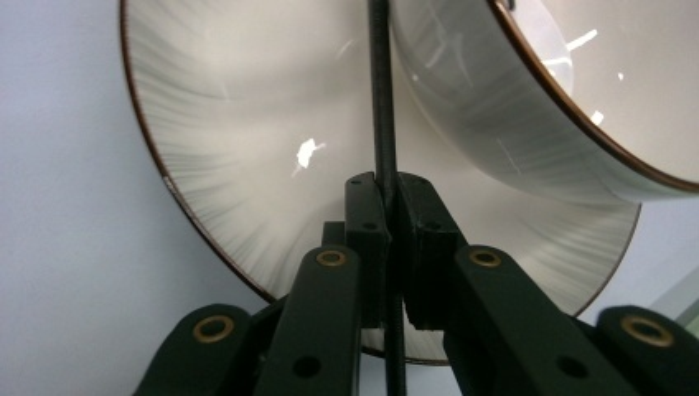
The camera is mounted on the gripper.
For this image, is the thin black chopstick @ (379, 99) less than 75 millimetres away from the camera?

No.

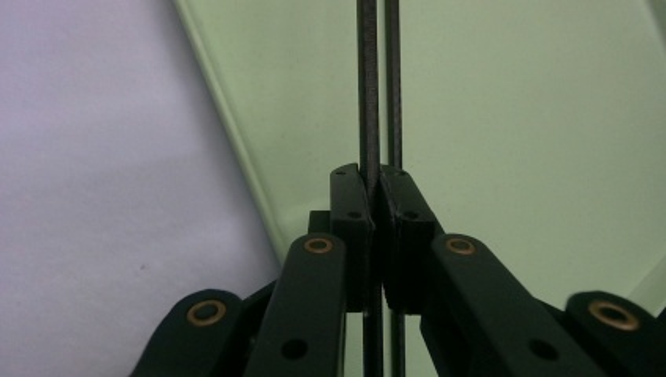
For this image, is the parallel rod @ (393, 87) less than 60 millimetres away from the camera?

No.

